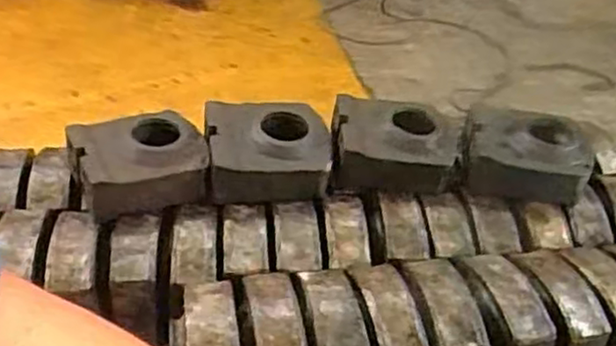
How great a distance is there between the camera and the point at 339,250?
1012 mm

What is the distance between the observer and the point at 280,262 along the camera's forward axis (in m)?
0.981

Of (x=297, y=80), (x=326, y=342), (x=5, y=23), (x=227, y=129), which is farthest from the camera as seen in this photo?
(x=5, y=23)

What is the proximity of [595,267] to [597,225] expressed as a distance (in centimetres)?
11.5

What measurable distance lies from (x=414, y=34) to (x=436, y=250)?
108.8 cm

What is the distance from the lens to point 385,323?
2.906 feet

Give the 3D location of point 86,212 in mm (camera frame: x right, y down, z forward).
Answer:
(-334, 59, 1052)

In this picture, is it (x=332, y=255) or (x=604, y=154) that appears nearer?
(x=332, y=255)

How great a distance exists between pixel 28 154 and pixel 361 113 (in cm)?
55.0

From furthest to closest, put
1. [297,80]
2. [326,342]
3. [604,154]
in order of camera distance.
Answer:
[297,80]
[604,154]
[326,342]

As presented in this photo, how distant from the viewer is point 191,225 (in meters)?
1.009

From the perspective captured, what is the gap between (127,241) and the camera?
39.67 inches

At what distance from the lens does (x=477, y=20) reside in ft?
6.942

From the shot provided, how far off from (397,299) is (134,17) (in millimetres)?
1372

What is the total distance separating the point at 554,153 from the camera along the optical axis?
3.513 feet

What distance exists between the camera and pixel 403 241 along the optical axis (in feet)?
3.324

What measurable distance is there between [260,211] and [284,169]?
0.246 ft

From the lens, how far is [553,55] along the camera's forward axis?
1.973 meters

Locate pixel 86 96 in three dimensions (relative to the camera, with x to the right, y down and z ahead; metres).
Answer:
(-0.534, -0.185, 1.685)

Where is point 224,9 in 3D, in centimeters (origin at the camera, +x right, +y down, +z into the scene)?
(-24.2, -47.5, 202.8)

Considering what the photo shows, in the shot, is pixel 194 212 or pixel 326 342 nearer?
pixel 326 342

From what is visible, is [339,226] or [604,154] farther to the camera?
[604,154]

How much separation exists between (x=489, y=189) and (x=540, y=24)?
3.879ft
